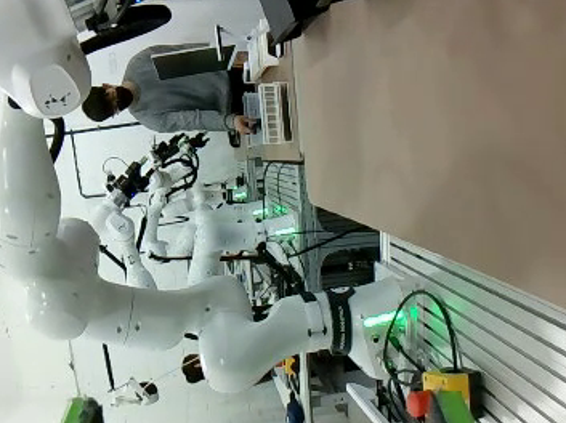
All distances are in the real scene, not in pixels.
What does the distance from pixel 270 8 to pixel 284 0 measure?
0.367ft

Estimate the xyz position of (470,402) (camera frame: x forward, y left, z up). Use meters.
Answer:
(0.821, -0.290, -0.287)

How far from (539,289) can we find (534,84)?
152 millimetres

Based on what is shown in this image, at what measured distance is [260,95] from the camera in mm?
2471

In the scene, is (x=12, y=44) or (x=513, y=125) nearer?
(x=513, y=125)

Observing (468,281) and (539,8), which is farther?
(468,281)

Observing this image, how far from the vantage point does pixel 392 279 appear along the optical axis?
1.109 metres

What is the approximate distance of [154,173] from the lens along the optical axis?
7.689 ft

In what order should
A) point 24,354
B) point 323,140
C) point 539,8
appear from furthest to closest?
point 24,354 > point 323,140 > point 539,8

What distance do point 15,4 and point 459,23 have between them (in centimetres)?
43.3

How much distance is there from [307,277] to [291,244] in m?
0.146

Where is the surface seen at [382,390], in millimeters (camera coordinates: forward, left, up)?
(1161, -211, -370)

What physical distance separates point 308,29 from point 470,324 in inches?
24.50

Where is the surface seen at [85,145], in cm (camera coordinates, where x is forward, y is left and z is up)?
(515.5, 182.1, 63.5)

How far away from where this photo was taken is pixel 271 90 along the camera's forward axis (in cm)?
235.0

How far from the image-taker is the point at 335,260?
6.968ft

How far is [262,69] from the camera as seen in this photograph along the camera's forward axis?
2.553m

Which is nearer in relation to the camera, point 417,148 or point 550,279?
point 550,279

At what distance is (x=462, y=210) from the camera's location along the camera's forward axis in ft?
1.739

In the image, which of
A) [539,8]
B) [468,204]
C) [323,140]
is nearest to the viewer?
[539,8]

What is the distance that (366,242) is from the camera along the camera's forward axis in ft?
7.080

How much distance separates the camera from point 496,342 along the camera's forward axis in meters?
0.745

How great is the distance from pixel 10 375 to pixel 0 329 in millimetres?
447
